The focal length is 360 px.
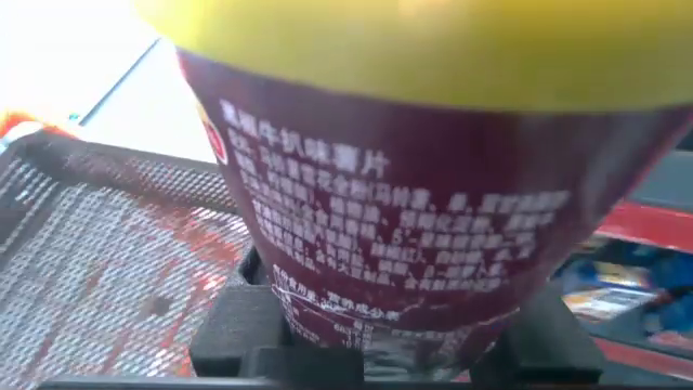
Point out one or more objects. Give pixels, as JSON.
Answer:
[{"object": "chip can", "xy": [412, 238]}]

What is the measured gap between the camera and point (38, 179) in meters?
0.446
